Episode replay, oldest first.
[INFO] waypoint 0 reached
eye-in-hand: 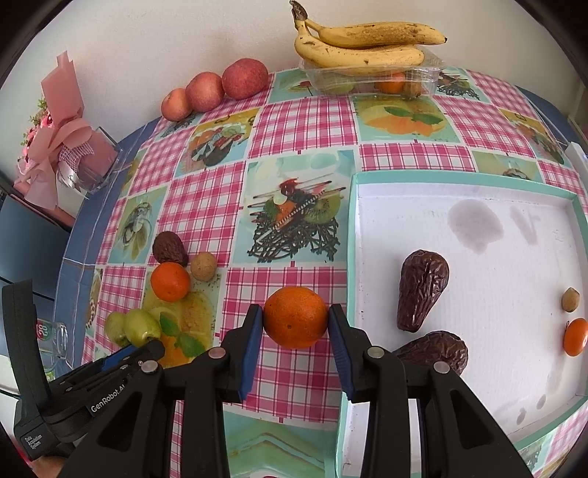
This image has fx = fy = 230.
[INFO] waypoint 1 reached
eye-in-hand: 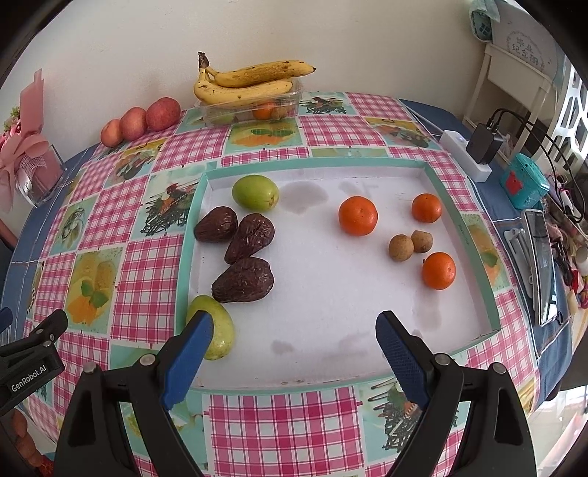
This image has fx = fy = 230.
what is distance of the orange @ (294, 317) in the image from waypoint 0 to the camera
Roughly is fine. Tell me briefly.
Close to 110 millimetres.

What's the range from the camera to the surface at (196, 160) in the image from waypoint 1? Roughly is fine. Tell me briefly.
294 millimetres, roughly.

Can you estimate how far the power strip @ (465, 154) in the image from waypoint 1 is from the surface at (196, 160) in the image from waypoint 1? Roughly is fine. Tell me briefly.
446 millimetres or so.

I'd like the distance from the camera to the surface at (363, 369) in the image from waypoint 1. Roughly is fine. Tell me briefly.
Around 163 millimetres.

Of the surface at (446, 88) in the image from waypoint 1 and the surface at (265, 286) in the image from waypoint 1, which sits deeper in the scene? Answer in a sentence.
I think the surface at (446, 88) in the image from waypoint 1.

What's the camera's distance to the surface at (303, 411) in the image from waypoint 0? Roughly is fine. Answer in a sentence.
It's about 141 millimetres away.

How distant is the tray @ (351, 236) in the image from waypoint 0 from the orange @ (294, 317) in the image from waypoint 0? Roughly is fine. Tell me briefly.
Just about 70 millimetres.

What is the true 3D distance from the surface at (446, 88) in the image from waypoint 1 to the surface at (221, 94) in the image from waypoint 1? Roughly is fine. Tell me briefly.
Just about 575 millimetres.

